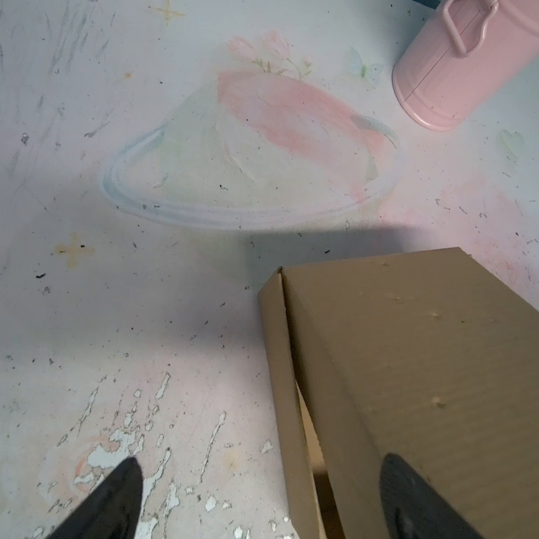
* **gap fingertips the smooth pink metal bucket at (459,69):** 34 centimetres.
